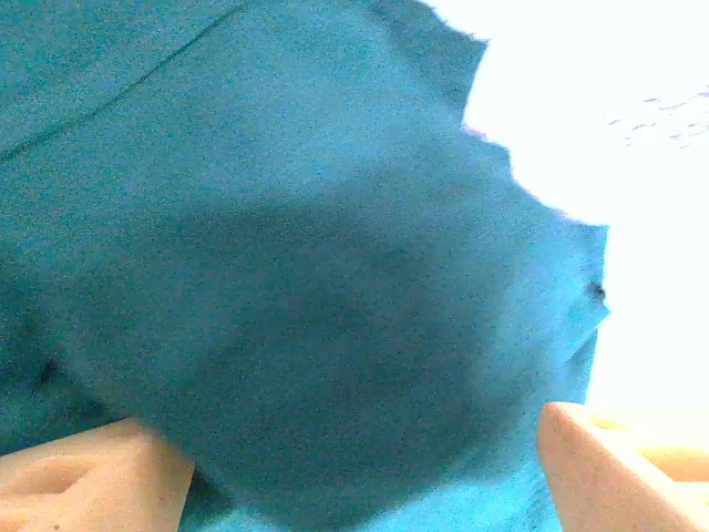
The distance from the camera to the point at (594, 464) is 7 centimetres.
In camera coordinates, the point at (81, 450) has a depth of 7 centimetres.
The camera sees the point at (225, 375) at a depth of 9 centimetres.
